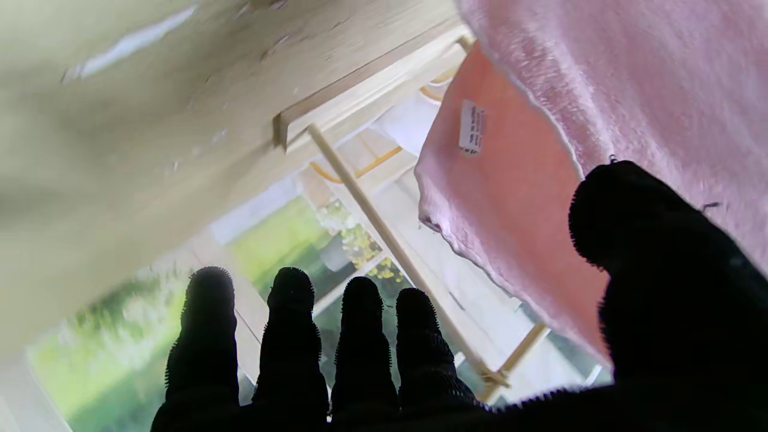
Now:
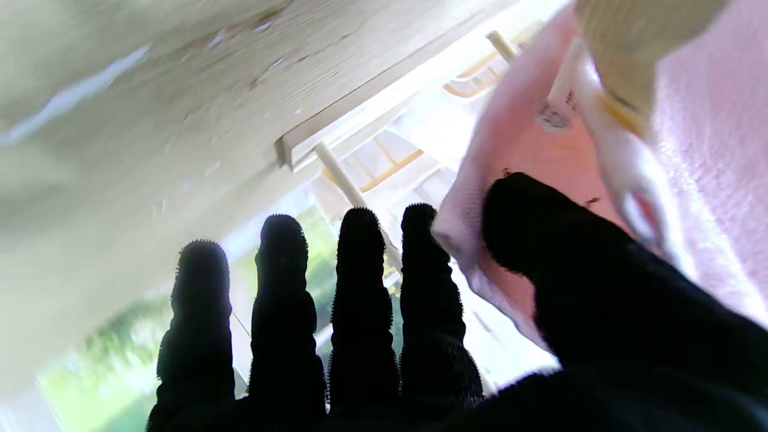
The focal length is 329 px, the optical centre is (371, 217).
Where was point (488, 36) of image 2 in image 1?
[457, 40]
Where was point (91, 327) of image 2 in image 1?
[83, 303]
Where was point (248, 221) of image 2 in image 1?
[240, 205]
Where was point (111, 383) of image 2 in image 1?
[101, 359]
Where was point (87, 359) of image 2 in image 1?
[78, 333]
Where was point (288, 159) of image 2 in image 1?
[283, 138]
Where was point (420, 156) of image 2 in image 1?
[399, 152]
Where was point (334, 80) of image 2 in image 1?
[327, 64]
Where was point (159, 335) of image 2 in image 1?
[150, 313]
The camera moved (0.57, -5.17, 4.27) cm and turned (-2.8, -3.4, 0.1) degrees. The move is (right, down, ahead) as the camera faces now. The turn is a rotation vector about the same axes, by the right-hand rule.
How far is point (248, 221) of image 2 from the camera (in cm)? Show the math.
Same point in image 1: (240, 205)
Lens distortion: small
Without the rotation = (240, 205) rotated by (2.8, 3.4, -0.1) degrees = (262, 189)
Disparity in y = 189 - 221 = -32 px
Pixels from centre = 189 - 217 = -28 px
Depth = (focal length * move down - pixels from centre * move ahead) / disparity = (329 * (-5.17) - (-28) * 4.27) / (-32) = (-1700.93 - (-119.56)) / (-32) = -1581.37 / (-32) = 49.4 cm
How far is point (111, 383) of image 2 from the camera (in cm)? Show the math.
Same point in image 1: (101, 359)
Lens distortion: small
Without the rotation = (101, 359) rotated by (2.8, 3.4, -0.1) degrees = (137, 335)
Disparity in y = 335 - 383 = -48 px
Pixels from centre = 335 - 217 = 118 px
Depth = (focal length * move down - pixels from centre * move ahead) / disparity = (329 * (-5.17) - 118 * 4.27) / (-48) = (-1700.93 - 503.86) / (-48) = -2204.79 / (-48) = 45.9 cm
